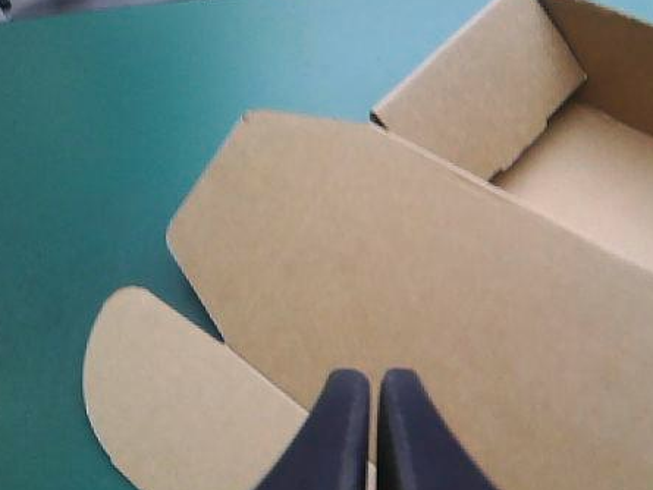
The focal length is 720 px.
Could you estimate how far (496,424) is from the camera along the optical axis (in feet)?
1.249

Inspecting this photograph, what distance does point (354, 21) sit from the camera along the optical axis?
711 mm

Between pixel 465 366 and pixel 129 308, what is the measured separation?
26.3cm

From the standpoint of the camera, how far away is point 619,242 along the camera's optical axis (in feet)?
1.692

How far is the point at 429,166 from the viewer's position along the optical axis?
43.1 centimetres

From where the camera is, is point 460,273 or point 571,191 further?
point 571,191

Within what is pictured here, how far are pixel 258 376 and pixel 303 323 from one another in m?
0.052

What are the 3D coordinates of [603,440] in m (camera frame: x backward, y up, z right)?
(-0.352, -0.096, 0.135)

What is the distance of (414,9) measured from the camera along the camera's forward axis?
2.328ft

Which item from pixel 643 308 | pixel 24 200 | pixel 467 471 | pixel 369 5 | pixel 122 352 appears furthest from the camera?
pixel 369 5

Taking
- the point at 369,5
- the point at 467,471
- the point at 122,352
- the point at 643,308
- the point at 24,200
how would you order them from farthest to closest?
the point at 369,5
the point at 24,200
the point at 122,352
the point at 643,308
the point at 467,471

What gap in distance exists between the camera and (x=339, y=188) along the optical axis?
1.525ft

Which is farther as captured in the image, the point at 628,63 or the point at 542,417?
the point at 628,63

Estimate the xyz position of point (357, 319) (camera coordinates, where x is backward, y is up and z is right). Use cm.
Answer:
(-44.6, -4.6, 1.9)

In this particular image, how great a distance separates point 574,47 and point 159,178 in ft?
1.166

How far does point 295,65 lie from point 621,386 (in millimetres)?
443

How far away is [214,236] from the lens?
527 mm

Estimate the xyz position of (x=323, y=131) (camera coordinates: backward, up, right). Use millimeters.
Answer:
(-480, 76, -2)

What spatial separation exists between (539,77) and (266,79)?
25.5 cm

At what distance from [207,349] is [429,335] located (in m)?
0.173

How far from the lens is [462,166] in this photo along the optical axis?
0.533 m

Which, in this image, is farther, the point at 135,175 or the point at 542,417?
the point at 135,175

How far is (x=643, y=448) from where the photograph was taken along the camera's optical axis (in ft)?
1.126
